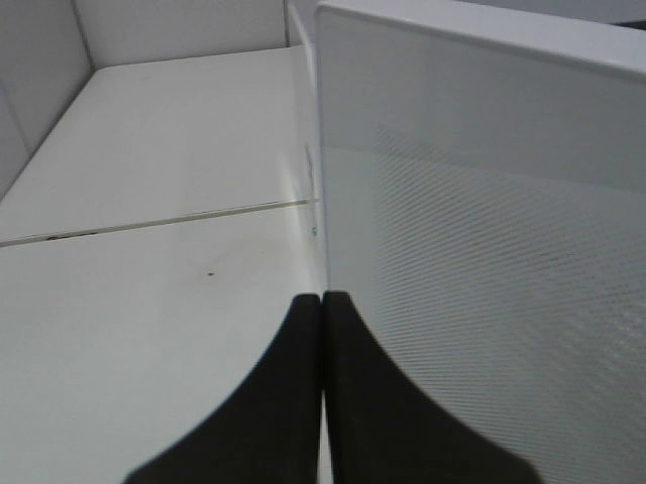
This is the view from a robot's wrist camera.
The point at (415, 443) sits 2.5 in from the camera.
The estimated depth of the point at (487, 69) from the camera is 6.3 in.
Out of the point at (44, 413) and the point at (467, 342), closest to the camera is the point at (467, 342).
